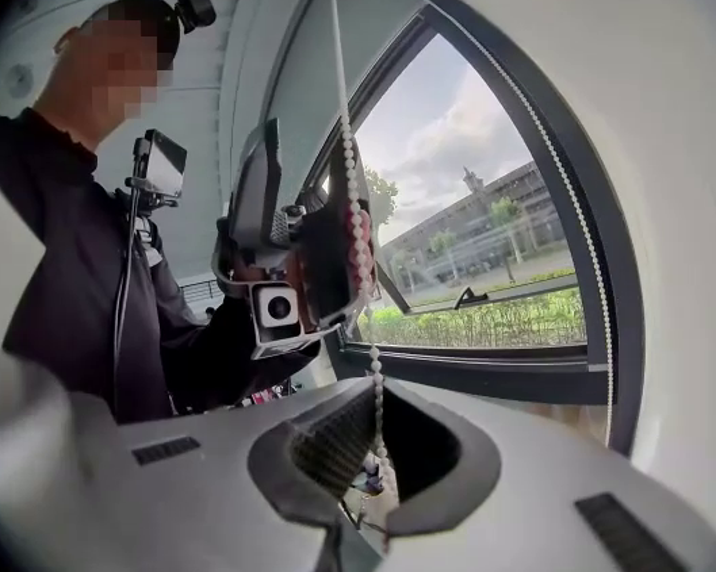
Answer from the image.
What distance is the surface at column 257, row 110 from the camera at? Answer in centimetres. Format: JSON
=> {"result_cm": 100.2}
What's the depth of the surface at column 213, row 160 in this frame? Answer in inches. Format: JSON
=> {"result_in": 62.5}
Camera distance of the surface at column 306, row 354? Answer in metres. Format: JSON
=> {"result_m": 0.216}
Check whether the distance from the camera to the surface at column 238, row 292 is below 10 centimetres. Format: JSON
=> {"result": false}
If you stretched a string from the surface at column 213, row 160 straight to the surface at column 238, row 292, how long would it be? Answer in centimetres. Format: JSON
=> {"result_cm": 228.6}
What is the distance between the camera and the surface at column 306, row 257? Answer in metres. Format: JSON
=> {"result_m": 0.160}
